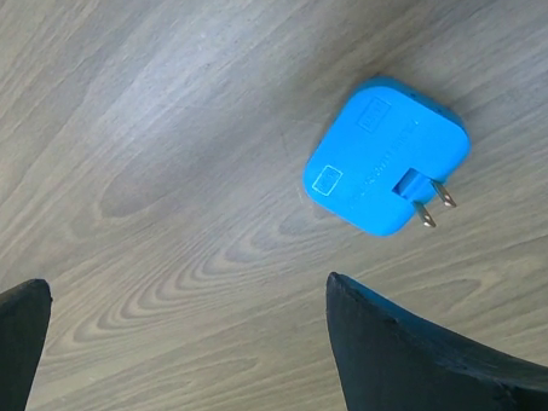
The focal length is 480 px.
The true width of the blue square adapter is 61 millimetres.
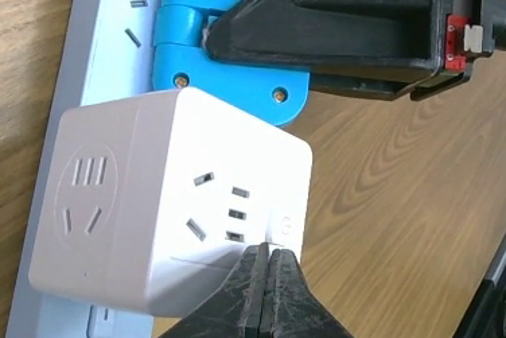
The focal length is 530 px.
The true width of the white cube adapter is 79 millimetres.
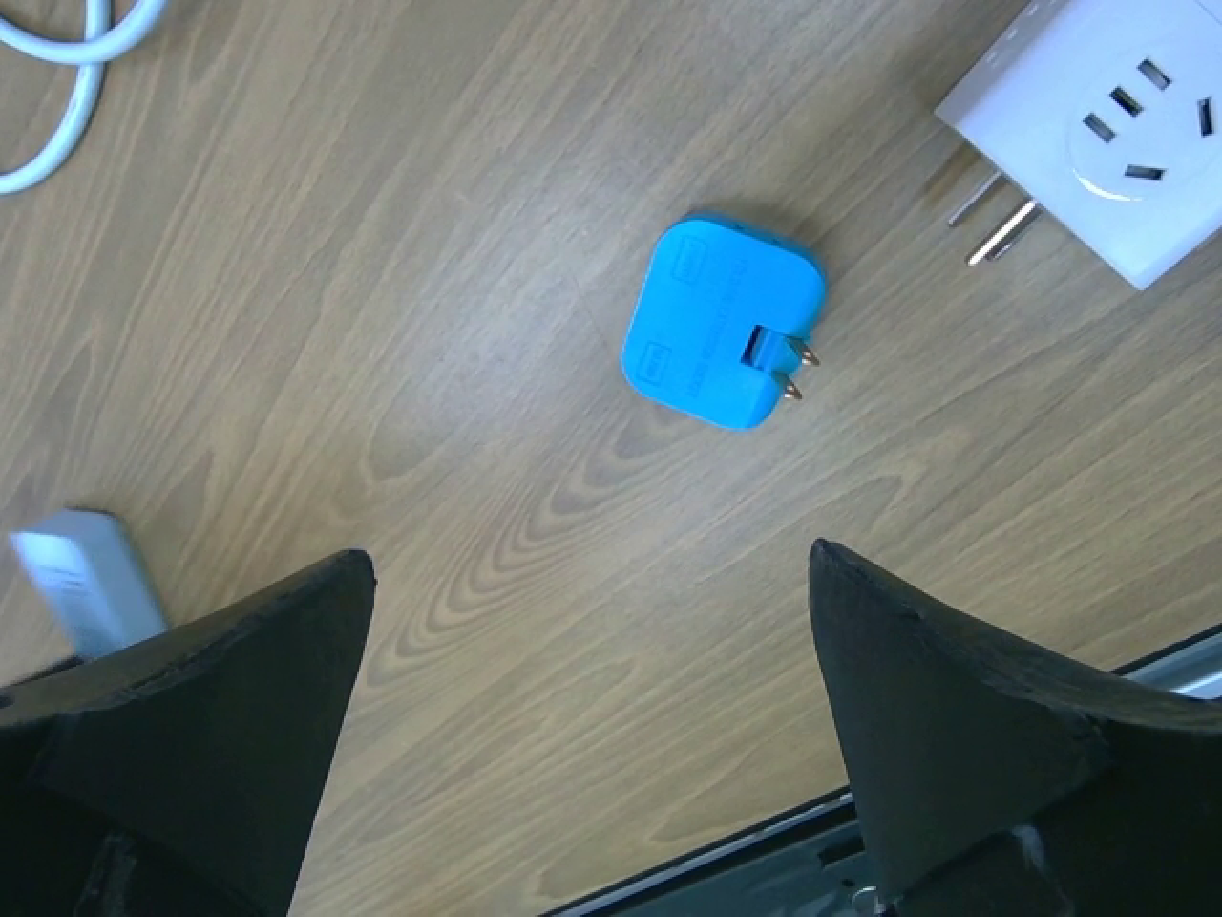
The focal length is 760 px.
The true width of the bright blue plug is 61 millimetres.
